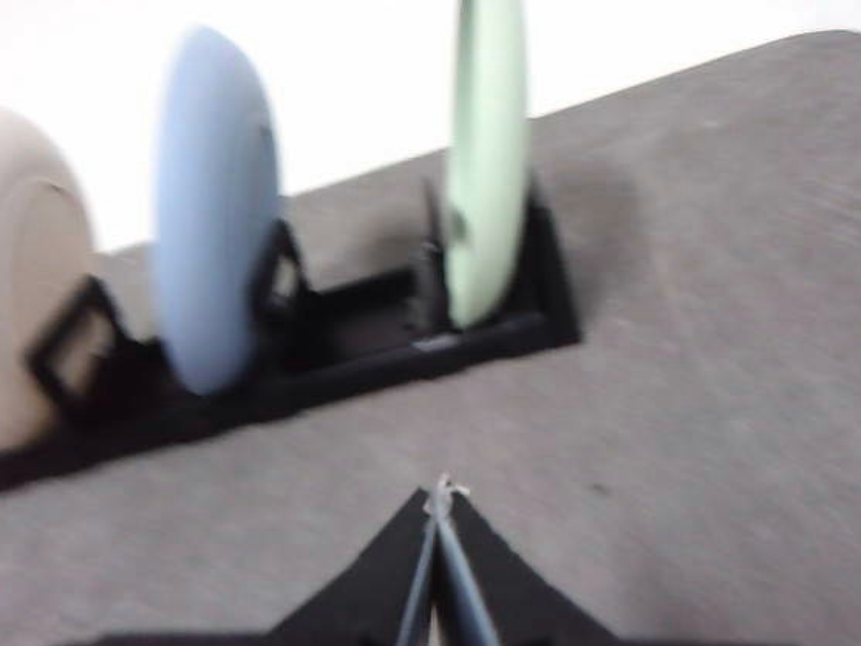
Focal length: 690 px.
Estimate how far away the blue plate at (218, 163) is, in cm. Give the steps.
Actual size ~ 18.1 cm
Edges: (208, 393), (226, 38)
Apparent size = sqrt((226 - 208)**2 + (393 - 38)**2) = 355 px
Distance = focal length * actual size / apparent size = 690 * 18.1 / 355 = 35.2 cm
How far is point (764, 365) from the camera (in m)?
0.324
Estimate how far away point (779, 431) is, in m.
0.291
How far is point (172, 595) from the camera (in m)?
0.315
